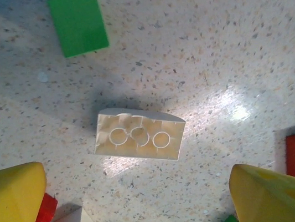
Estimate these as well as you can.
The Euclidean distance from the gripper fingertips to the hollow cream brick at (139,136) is 6.4 cm.
